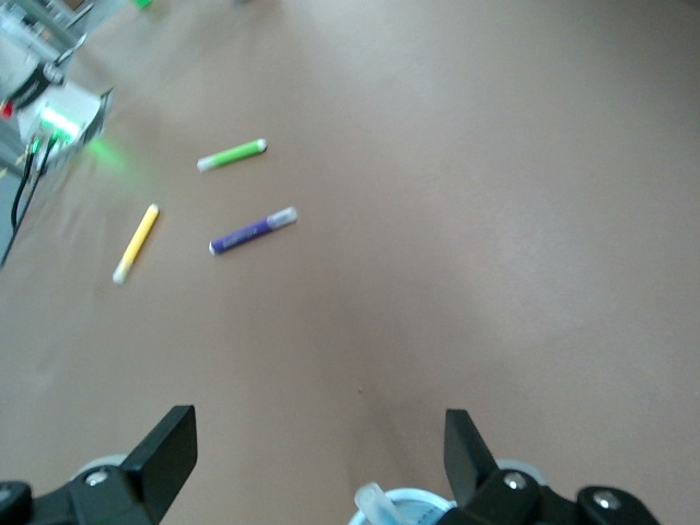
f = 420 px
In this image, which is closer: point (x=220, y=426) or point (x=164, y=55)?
point (x=220, y=426)
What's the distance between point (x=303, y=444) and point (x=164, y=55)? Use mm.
1022
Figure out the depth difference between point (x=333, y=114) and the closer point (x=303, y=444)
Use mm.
204
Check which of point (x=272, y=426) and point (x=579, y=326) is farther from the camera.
point (x=272, y=426)
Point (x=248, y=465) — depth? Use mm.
393
